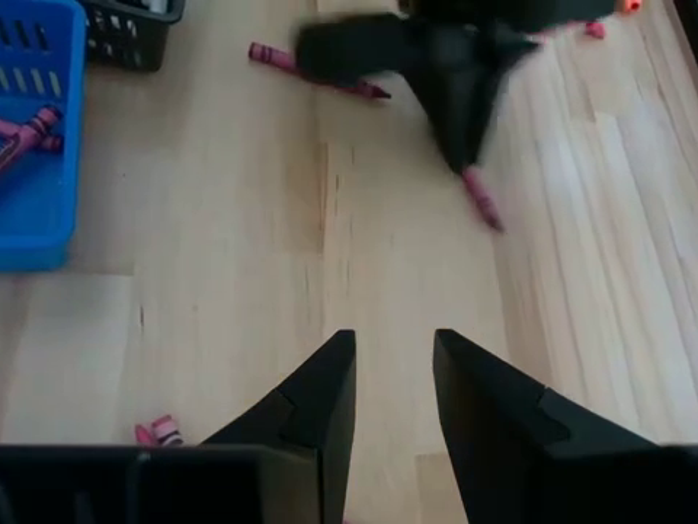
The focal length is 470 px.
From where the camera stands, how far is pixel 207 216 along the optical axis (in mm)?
243

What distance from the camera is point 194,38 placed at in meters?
0.279

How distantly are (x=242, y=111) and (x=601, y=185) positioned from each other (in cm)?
26.2

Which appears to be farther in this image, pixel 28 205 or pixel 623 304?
pixel 623 304

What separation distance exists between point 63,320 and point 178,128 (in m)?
0.114

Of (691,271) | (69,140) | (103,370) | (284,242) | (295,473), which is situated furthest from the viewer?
(691,271)

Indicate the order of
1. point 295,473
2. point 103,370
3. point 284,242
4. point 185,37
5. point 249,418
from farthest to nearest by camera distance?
1. point 185,37
2. point 284,242
3. point 103,370
4. point 249,418
5. point 295,473

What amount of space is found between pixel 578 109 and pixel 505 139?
0.088 meters

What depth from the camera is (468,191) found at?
0.304 meters

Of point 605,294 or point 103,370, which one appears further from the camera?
point 605,294

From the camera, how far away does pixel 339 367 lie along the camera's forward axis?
83mm

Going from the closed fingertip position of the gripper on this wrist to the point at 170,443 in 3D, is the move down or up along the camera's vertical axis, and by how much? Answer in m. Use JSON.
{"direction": "down", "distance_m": 0.057}

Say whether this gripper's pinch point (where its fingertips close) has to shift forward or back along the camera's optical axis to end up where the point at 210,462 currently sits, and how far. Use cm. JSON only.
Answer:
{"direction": "back", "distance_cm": 7.4}

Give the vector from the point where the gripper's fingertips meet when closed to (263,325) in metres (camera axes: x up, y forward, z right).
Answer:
(-0.012, 0.123, -0.054)

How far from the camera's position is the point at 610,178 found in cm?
35.4

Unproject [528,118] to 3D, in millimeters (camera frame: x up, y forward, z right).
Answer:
(106, 348, 134)

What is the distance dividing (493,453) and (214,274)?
185mm

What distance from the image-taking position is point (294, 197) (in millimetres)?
262

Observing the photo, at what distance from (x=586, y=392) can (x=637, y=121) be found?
247 mm

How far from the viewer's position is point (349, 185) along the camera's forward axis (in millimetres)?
277

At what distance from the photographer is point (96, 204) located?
22.7cm

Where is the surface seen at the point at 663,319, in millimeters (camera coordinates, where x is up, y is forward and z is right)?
(-40, 319, 217)

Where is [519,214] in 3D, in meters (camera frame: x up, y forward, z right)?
(0.031, 0.311, 0.114)

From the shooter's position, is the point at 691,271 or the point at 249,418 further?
the point at 691,271

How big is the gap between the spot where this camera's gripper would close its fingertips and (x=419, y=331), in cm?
15.2

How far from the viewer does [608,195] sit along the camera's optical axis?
0.346 meters

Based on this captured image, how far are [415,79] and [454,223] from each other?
88 millimetres
